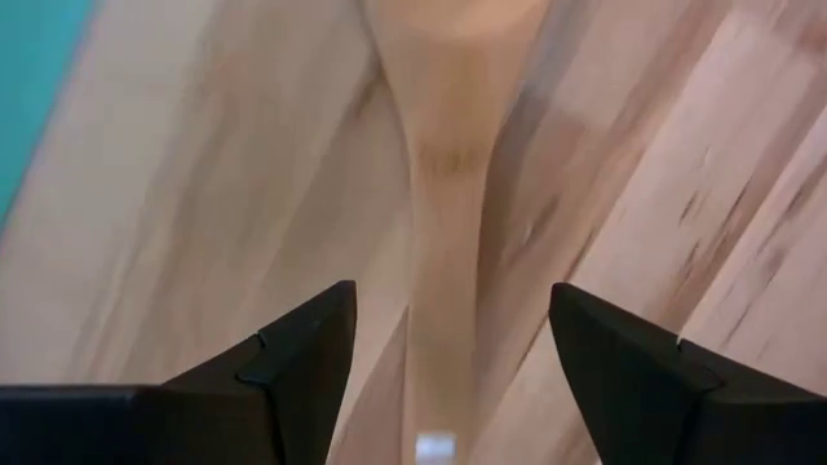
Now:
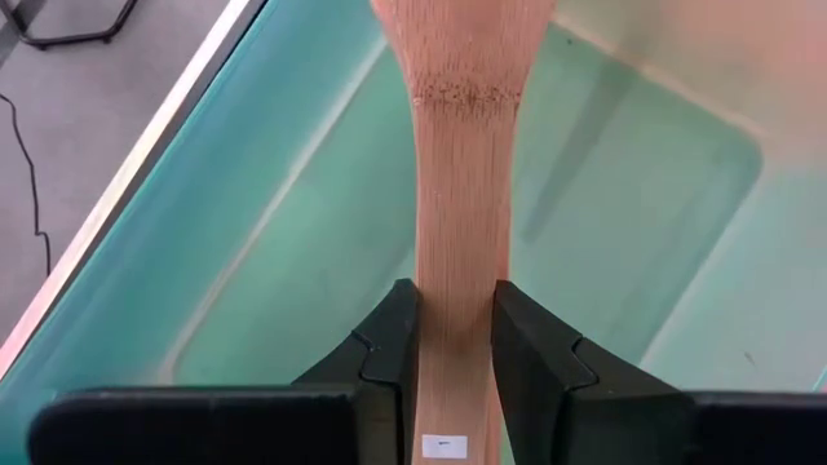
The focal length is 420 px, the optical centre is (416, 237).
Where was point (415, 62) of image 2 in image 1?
moved
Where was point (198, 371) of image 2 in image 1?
out of view
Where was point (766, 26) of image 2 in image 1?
out of view
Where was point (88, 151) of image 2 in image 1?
out of view
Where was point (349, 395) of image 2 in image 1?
on the gripper
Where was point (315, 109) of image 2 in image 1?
out of view
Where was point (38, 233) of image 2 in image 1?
out of view
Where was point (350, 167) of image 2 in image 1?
out of view
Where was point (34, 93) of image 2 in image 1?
out of view
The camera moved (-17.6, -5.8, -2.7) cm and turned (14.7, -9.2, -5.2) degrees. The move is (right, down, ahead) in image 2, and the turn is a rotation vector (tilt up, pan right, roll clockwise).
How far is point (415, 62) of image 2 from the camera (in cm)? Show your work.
In image 1: it moved, so can't triangulate
Depth by eye ~ 8.9 cm
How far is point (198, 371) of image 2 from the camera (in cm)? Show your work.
In image 1: out of view, so can't triangulate
Depth by eye ~ 18.0 cm
